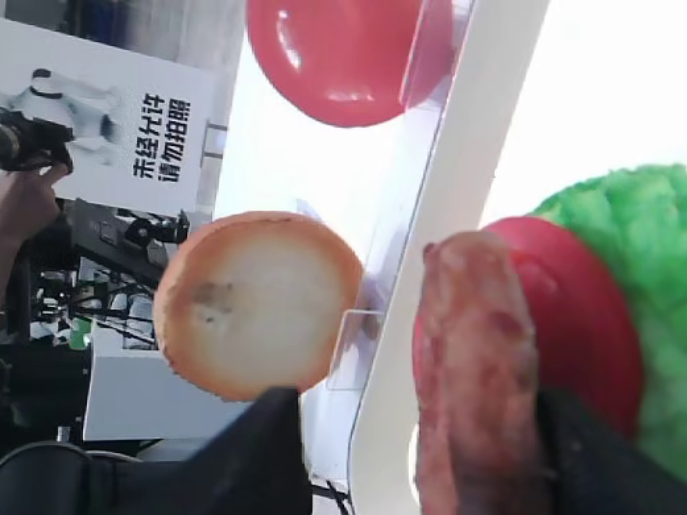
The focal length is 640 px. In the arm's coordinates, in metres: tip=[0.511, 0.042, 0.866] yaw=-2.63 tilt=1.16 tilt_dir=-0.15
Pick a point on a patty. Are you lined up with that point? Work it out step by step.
Patty: pixel (480, 436)
Going straight down, the gripper lands at: (620, 431)
Offset right in the image: about 0.020 m, after correcting for the viewing angle (in raw pixels, the point is left of the landing spot)
Offset up in the image: about -0.001 m
Image right, in the arm's axes = (cos(yaw), sin(yaw)) = (cos(-2.63), sin(-2.63)) = (-0.872, -0.490)
Image up, in the arm's axes = (-sin(yaw), cos(yaw)) = (0.490, -0.872)
Move = offset right * image right + offset up * image up = 0.020 * (-0.872, -0.490) + (-0.001) * (0.490, -0.872) = (-0.018, -0.009) m
Target = tip + move = (0.511, 0.042) + (-0.018, -0.009) = (0.493, 0.033) m
Length of the move = sqrt((-0.018)^2 + (-0.009)^2) = 0.02012 m
Lined up (within 0.02 m)? 0.02012 >= 0.02, so no
